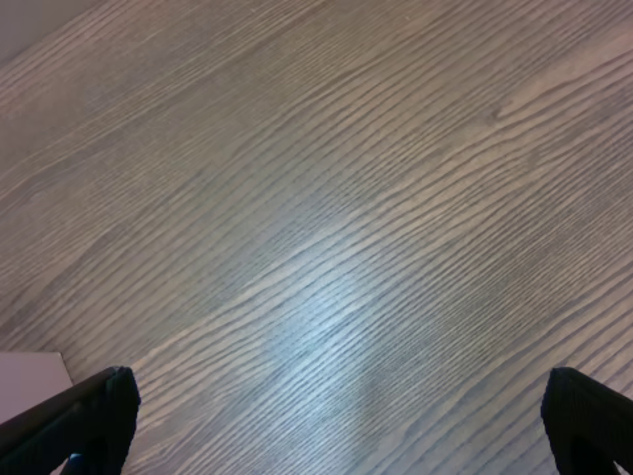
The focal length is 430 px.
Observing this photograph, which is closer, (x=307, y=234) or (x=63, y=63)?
(x=307, y=234)

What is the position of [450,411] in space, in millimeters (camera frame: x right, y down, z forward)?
(101, 131, 318)

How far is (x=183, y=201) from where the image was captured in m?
0.400

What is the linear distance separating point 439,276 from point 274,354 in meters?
0.148

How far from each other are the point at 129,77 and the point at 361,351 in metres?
0.363

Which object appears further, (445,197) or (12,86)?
(12,86)

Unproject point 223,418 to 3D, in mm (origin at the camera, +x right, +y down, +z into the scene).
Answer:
(-73, 144, 342)

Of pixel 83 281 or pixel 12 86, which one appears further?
pixel 12 86

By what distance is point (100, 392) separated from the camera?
84 millimetres

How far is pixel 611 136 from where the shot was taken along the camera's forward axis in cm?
35.4

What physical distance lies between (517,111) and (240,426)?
35.6cm

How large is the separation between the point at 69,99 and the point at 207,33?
16.0 cm

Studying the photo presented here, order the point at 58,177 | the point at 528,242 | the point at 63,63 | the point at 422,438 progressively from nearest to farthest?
the point at 422,438, the point at 528,242, the point at 58,177, the point at 63,63

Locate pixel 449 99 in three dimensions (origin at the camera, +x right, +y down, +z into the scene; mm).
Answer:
(122, -127, 387)

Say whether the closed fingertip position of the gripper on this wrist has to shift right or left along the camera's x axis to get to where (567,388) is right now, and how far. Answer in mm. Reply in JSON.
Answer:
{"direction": "right", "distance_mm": 46}

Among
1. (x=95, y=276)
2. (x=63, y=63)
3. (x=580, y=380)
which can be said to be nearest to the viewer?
(x=580, y=380)

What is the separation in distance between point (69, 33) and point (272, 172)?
0.977 ft

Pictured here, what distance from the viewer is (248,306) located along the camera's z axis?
14.32 inches

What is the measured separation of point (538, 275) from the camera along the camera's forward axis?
0.334 metres

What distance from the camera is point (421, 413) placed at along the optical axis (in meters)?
0.320

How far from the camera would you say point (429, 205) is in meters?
0.363

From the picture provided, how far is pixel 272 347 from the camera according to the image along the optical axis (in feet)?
1.154

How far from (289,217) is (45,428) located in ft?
1.033

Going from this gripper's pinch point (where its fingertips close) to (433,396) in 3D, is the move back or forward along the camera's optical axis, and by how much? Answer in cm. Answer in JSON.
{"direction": "forward", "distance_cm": 22.7}

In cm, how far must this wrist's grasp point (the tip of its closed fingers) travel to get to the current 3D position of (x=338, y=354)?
25.4

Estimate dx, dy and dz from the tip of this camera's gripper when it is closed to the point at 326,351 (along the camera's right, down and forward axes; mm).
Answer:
(5, 57, 249)

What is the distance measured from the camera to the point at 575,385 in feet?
0.265
